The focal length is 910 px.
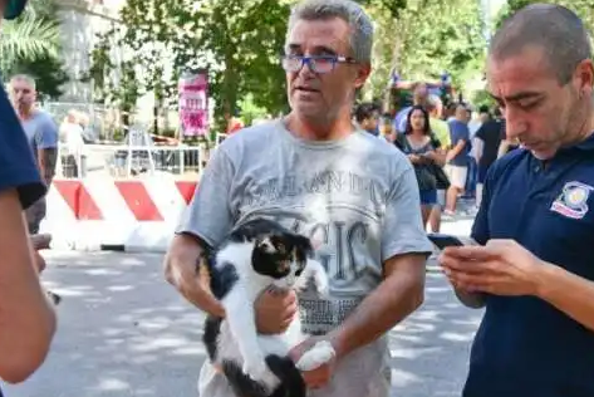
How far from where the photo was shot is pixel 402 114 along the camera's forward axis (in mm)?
11284

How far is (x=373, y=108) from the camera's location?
44.8 feet

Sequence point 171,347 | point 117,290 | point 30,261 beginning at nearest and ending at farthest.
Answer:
1. point 30,261
2. point 171,347
3. point 117,290

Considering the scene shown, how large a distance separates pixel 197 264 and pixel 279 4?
16.5 m

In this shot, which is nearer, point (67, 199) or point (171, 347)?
point (171, 347)

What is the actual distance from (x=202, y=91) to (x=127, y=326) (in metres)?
10.8

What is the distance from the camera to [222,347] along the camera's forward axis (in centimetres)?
229

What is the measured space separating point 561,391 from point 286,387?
2.15 feet

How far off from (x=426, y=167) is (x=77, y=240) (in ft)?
14.0

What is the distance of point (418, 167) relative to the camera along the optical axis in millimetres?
9763

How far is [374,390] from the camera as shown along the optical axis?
2.47 metres

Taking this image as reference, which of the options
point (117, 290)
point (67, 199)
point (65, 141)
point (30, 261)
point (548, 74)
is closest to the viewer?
point (30, 261)

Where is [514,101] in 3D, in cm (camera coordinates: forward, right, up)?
(215, 51, 23)

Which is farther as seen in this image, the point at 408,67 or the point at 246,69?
the point at 408,67

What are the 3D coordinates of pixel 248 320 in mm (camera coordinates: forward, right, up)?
(2150, -115, -288)

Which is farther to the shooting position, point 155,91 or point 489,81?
point 155,91

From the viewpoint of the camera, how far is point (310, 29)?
2439mm

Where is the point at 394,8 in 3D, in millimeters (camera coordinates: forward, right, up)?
(20495, 2188, 4237)

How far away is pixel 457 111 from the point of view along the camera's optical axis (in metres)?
17.4

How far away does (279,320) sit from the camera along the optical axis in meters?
2.20

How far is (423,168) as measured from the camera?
9.78m

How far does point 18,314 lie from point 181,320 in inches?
230

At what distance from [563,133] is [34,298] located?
1314mm
